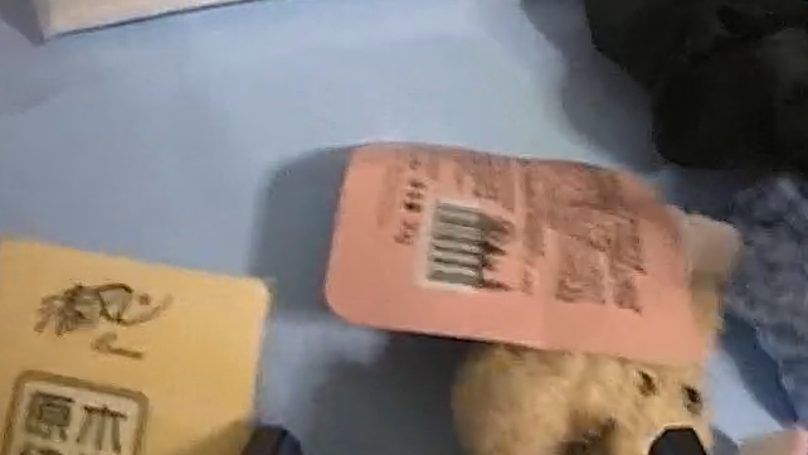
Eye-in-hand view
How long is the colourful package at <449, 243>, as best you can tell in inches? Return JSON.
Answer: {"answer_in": 2.8}
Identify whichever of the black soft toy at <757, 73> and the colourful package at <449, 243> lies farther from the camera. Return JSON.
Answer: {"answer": "black soft toy"}
